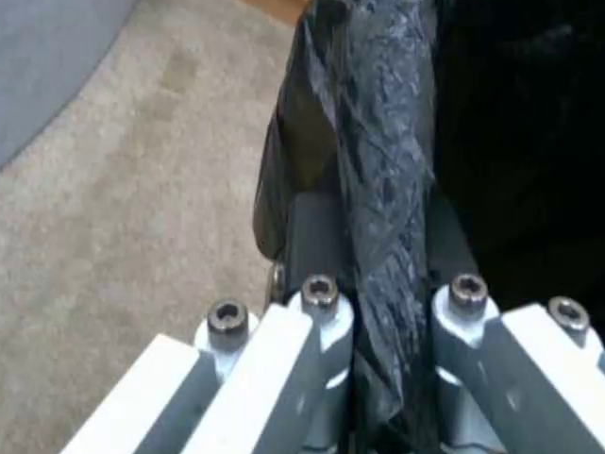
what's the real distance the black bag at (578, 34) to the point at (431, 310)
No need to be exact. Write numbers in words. Thirteen centimetres
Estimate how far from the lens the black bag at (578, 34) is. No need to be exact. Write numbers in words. Seventeen centimetres
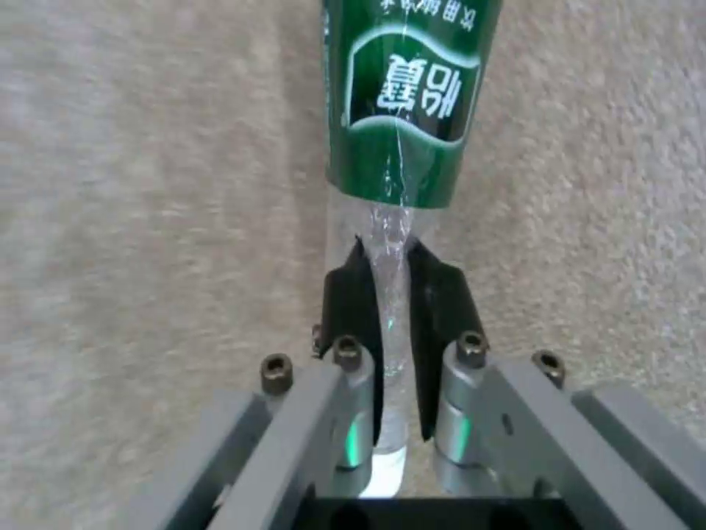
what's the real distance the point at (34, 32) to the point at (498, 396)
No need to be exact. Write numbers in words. Twenty-three centimetres
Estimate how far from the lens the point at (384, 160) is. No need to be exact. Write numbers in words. Eleven centimetres
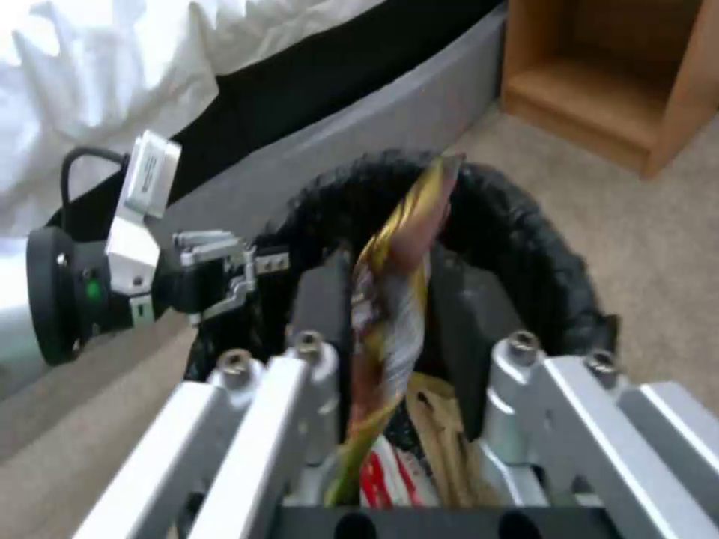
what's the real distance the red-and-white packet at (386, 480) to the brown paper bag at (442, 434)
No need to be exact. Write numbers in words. Seven centimetres
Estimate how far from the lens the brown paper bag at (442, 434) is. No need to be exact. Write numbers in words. Forty centimetres
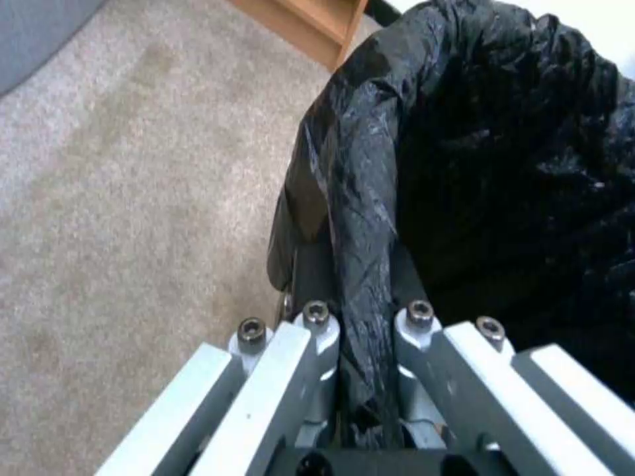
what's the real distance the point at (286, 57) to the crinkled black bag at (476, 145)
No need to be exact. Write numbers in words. Fifty-seven centimetres
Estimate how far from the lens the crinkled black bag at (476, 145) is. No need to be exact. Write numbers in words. Eighteen centimetres
